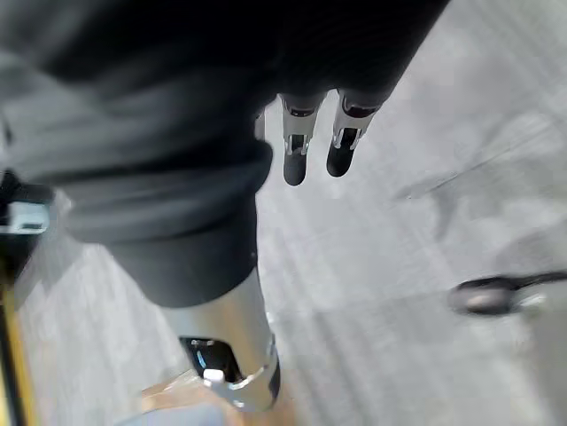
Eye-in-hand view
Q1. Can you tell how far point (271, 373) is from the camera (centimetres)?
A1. About 11.3 cm.

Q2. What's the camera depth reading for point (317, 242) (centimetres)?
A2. Roughly 60.5 cm from the viewpoint.

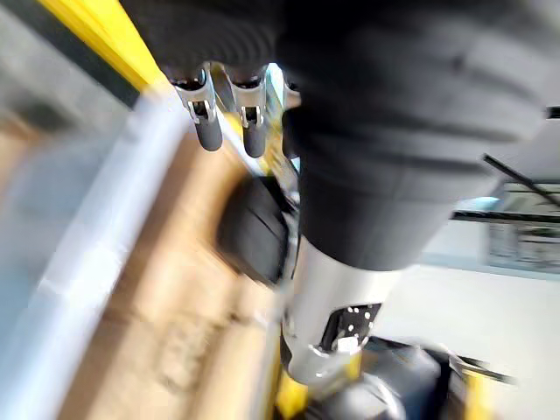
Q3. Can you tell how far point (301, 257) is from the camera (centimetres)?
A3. About 7.9 cm.

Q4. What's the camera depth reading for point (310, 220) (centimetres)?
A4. Roughly 7.0 cm from the viewpoint.

